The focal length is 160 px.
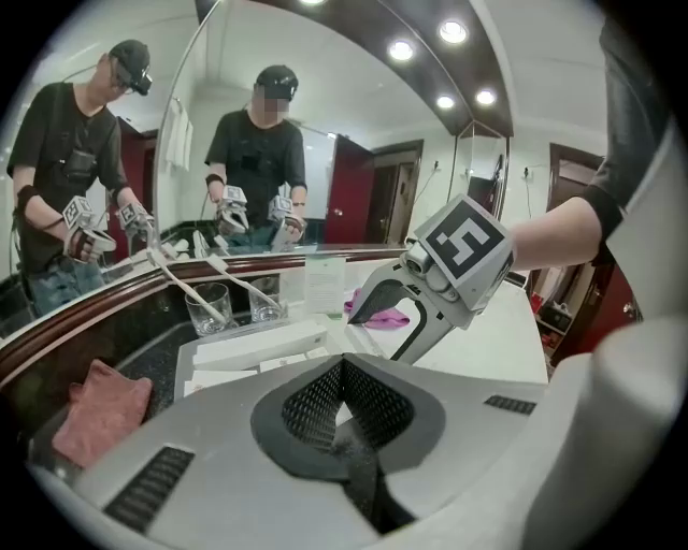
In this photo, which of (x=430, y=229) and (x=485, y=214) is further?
(x=430, y=229)

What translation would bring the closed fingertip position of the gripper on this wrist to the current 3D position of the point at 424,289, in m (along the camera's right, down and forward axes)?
(0.080, -0.035, 0.047)

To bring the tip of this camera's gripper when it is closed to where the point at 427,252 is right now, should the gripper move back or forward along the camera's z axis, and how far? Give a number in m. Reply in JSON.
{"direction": "forward", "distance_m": 0.032}

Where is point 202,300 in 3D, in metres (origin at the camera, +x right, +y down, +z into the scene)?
(-0.241, 0.051, 0.236)

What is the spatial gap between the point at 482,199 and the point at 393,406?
1579mm

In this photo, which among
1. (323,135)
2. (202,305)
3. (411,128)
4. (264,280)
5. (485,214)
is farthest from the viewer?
(323,135)

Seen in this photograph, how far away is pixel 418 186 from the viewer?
1435 millimetres

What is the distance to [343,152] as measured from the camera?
4.869 ft

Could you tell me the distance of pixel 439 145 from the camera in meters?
1.165

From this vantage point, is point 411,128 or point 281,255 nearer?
point 281,255

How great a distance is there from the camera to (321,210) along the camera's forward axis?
7.745 feet

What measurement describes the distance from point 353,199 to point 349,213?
0.171 meters

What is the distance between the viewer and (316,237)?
2789 mm

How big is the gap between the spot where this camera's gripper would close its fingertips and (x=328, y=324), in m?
0.200

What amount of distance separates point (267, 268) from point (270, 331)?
0.148 meters

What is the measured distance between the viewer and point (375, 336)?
1.105 feet

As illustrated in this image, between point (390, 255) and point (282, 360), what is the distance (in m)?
0.503

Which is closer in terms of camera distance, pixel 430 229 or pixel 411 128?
pixel 430 229

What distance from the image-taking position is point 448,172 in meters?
1.168

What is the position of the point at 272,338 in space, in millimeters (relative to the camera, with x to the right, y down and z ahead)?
(-96, 97, 215)

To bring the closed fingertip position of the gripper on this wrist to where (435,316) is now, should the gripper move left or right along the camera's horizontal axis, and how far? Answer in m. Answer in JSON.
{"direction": "right", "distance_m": 0.087}

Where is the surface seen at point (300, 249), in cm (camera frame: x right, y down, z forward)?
(-9.8, -5.6, 40.3)

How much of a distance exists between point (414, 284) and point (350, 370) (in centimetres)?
11.9

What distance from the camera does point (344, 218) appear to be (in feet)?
6.068

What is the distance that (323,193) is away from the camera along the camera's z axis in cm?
219.6

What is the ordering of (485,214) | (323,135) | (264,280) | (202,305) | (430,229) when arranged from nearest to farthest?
(485,214) → (430,229) → (202,305) → (264,280) → (323,135)

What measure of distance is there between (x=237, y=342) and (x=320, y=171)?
7.684 ft
